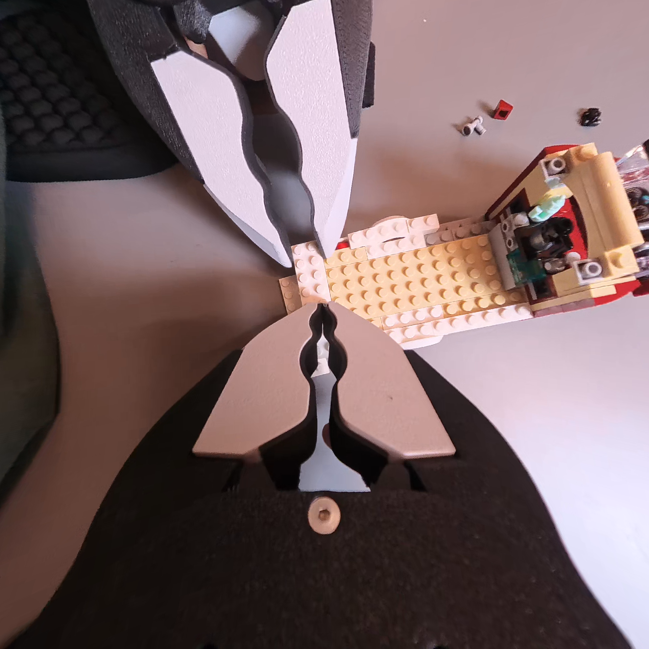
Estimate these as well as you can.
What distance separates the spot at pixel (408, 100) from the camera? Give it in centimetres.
about 17.9 centimetres
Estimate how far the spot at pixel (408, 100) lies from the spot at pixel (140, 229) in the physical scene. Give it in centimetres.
about 20.1 centimetres
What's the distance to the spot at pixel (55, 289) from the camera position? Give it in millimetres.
about 192 millimetres
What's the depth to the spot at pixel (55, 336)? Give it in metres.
about 0.187 metres
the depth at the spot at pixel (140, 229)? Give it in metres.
about 0.190 metres
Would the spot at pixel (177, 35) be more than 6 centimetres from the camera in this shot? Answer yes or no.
yes
